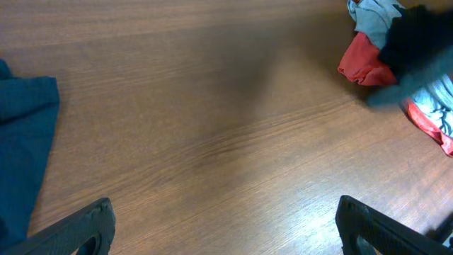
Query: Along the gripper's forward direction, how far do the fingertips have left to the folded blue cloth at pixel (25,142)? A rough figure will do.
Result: Roughly 18 cm ahead of the tips.
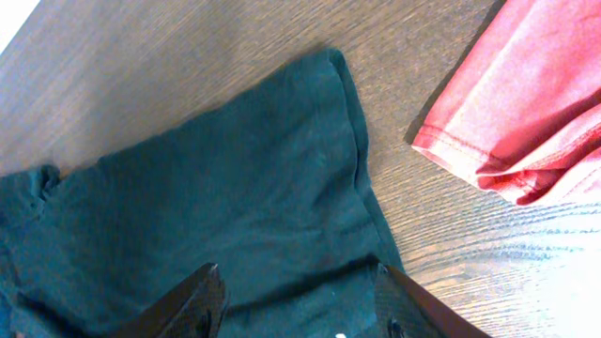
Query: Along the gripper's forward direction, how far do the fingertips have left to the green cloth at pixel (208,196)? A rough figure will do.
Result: Roughly 17 cm ahead of the tips.
